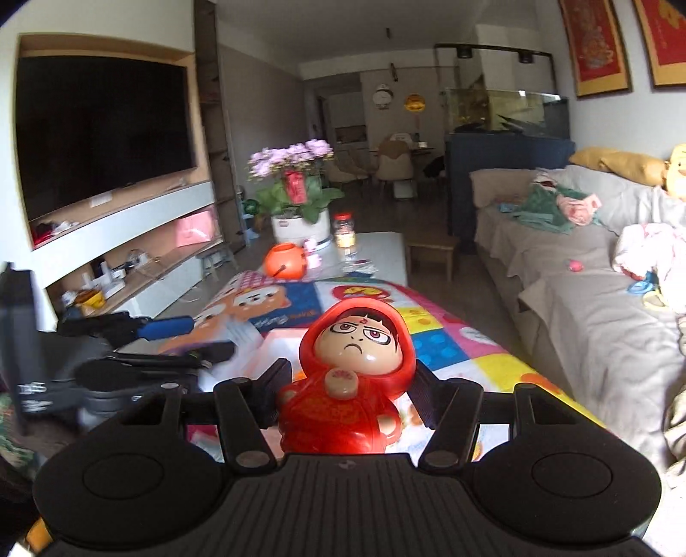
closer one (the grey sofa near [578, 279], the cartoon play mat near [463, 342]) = the cartoon play mat
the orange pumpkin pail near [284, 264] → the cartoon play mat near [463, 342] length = 69 centimetres
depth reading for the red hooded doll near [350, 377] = 10 centimetres
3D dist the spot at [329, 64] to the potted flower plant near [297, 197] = 481 centimetres
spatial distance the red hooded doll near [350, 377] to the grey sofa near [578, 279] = 103 centimetres
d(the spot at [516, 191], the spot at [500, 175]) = 15 centimetres
